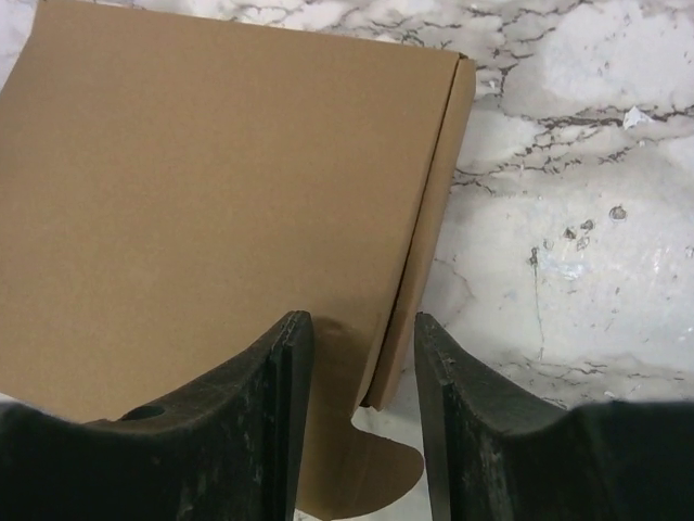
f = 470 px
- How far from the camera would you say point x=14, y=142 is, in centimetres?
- about 20.2 cm
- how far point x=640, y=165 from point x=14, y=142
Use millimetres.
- about 251 mm
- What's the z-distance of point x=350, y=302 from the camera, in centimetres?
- about 15.4 cm
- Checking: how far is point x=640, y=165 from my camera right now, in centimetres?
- about 17.1 cm
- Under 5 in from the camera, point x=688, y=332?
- no
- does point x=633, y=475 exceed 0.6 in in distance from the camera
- yes
